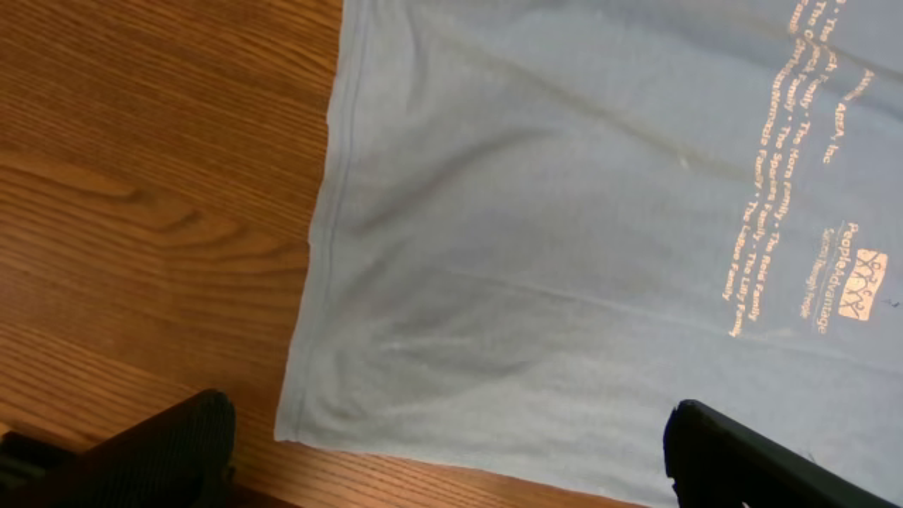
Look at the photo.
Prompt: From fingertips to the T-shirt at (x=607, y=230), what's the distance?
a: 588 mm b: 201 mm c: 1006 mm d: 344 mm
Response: b

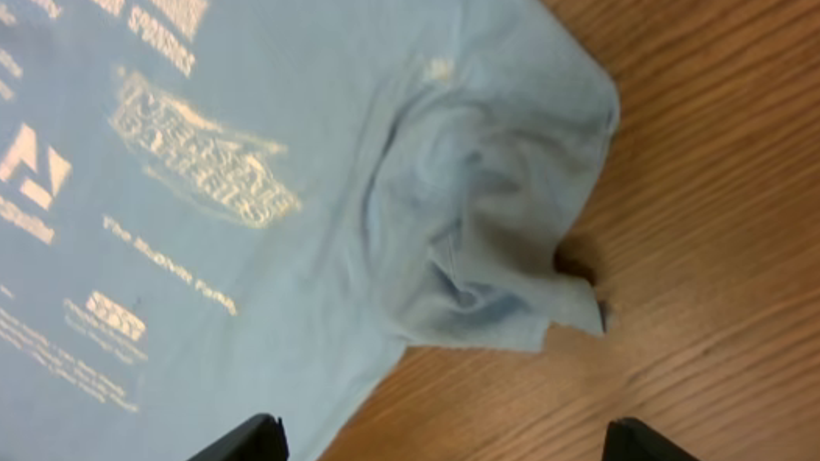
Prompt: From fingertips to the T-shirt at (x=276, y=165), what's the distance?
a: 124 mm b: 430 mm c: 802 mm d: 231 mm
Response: d

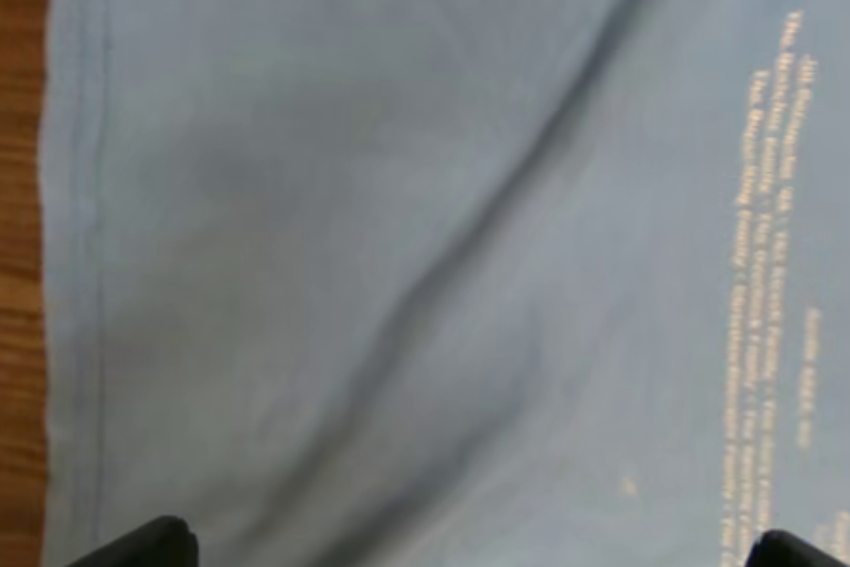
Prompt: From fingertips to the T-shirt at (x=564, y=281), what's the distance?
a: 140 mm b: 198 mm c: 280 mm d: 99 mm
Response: a

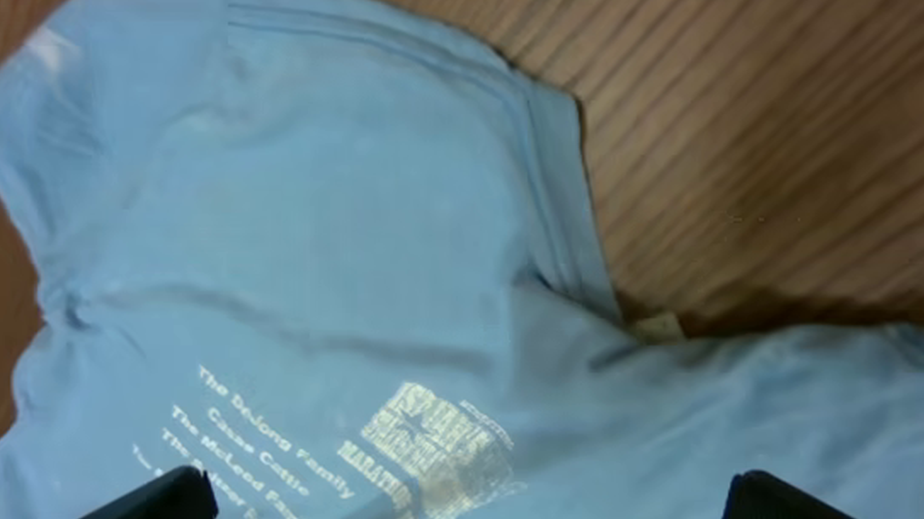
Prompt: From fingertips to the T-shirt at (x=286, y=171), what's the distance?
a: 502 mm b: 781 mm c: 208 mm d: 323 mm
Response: c

